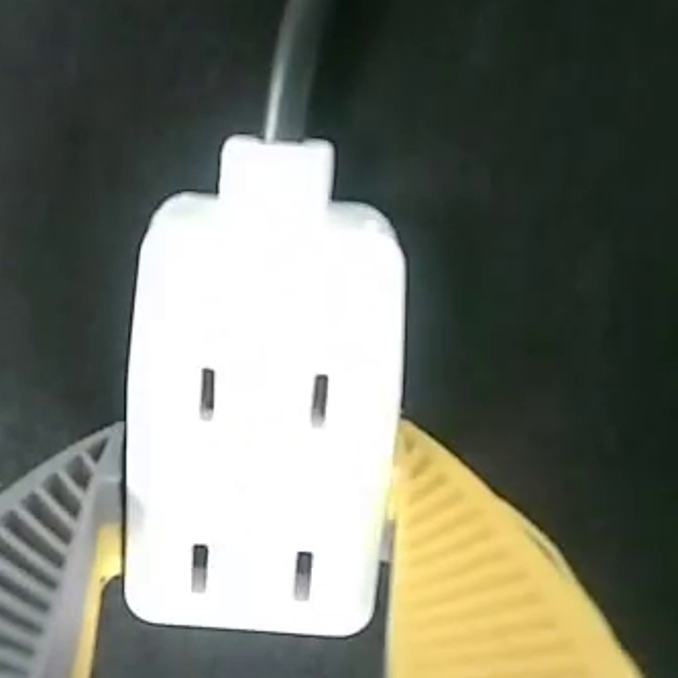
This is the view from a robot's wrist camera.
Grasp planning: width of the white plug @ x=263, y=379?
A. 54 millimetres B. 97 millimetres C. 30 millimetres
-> C.
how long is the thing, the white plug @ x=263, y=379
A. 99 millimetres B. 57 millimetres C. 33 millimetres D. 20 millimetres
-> B.
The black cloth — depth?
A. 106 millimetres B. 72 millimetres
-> A.
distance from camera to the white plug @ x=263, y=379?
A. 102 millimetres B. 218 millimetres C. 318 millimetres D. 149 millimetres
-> A.
